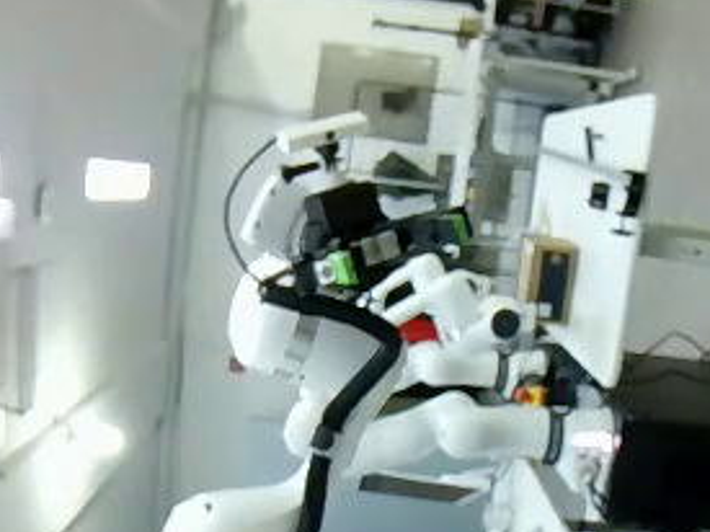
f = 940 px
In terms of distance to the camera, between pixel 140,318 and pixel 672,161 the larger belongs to pixel 140,318.
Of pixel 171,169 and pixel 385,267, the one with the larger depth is pixel 171,169.
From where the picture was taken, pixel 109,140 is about 3.6 metres away.
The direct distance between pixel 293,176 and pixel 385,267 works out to 0.1 metres.
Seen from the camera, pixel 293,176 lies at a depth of 0.8 metres.
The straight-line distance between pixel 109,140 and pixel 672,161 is 2.2 metres.
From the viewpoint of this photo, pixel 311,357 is 0.8 metres away.
